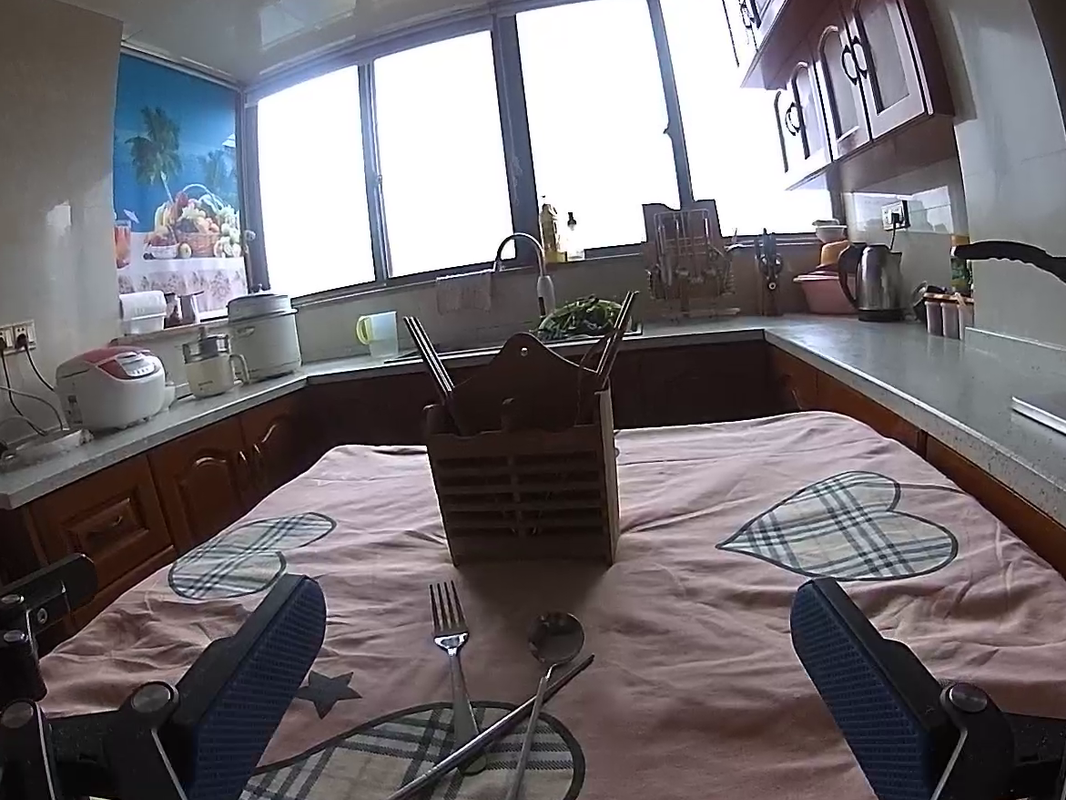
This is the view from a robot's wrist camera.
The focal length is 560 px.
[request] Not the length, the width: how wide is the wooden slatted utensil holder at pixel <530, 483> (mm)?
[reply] 151mm
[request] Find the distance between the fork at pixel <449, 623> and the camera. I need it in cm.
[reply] 37.8cm
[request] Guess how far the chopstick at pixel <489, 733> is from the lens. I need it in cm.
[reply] 26.1cm
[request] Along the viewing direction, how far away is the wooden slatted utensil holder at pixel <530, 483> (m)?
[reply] 0.444m
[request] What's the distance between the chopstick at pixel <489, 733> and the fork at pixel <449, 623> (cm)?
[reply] 12.5cm
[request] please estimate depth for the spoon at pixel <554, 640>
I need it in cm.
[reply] 32.2cm
